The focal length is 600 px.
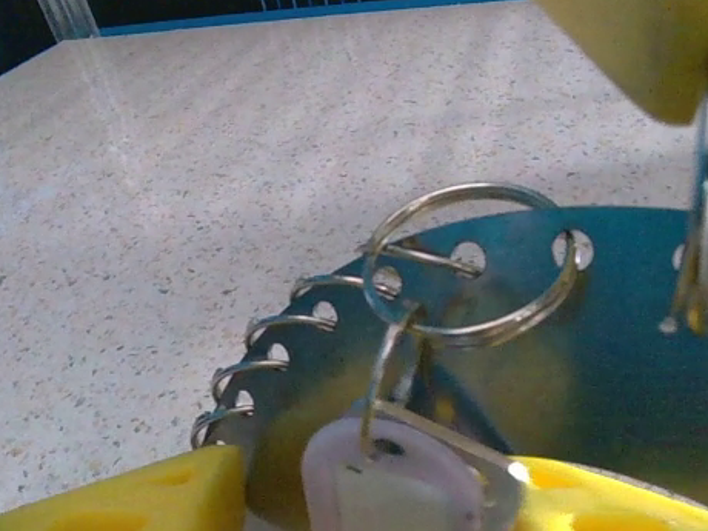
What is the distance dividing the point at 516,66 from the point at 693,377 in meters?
0.359

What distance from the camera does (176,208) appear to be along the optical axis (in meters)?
0.324

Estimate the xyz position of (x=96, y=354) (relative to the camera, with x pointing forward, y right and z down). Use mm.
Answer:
(242, -105, 36)

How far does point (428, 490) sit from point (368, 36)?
1.592ft

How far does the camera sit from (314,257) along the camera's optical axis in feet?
0.878

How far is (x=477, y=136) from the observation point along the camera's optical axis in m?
0.331

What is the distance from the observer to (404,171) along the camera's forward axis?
1.032 feet

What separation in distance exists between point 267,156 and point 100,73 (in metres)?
0.291

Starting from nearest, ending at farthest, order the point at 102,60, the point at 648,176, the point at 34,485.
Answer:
the point at 34,485 < the point at 648,176 < the point at 102,60

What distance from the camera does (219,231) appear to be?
29.8 cm

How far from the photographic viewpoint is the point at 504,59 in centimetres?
41.0

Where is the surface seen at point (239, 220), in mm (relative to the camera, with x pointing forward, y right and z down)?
(303, -58, -23)

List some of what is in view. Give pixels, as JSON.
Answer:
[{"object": "keyring", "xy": [487, 334]}]

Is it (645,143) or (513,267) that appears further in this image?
(645,143)

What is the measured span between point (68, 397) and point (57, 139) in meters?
0.277

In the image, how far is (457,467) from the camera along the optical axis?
0.060 metres

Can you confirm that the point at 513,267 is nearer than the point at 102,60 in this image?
Yes

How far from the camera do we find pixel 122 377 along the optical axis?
229 millimetres
